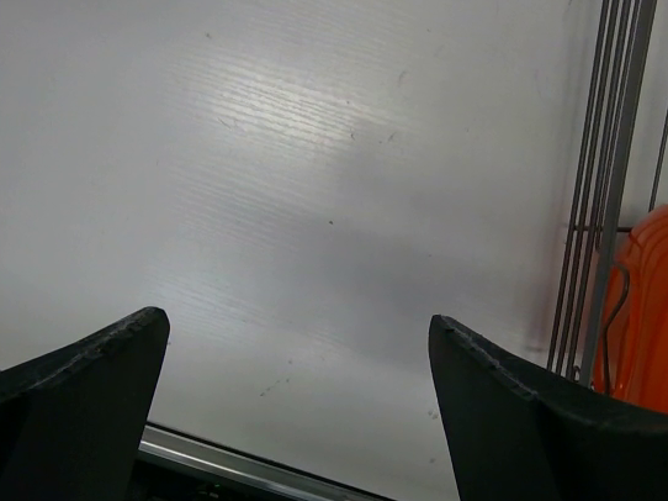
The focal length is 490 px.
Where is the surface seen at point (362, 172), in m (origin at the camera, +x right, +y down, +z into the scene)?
(0.020, -0.054, 0.340)

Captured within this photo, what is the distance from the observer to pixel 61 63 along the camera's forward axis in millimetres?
335

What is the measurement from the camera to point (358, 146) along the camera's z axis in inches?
13.25

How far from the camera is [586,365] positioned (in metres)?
0.277

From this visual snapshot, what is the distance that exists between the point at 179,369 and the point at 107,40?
24.6 centimetres

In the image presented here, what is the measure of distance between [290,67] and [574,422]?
30.6cm

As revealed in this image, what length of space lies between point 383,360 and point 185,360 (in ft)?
0.510

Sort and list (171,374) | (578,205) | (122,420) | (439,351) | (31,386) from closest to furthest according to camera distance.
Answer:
(31,386) < (122,420) < (439,351) < (578,205) < (171,374)

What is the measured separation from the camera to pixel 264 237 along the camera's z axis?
352 mm

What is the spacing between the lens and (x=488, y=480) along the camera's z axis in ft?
0.317

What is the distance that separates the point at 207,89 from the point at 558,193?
0.250 metres

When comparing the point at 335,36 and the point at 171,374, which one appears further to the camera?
the point at 171,374

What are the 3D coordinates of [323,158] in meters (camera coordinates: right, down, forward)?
(-0.008, -0.063, 0.339)

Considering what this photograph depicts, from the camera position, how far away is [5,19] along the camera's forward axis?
13.05 inches

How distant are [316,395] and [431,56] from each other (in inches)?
10.16

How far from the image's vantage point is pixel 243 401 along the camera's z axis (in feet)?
1.246

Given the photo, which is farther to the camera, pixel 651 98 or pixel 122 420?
pixel 651 98

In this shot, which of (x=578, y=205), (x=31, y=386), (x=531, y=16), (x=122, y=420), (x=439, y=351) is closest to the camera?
(x=31, y=386)

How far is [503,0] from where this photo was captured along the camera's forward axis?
0.314 metres

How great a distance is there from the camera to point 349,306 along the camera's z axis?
1.179ft

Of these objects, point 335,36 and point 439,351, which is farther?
point 335,36

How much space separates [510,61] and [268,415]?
31.0 cm

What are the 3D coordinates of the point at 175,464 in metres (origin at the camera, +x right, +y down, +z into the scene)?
(-0.131, 0.176, 0.386)
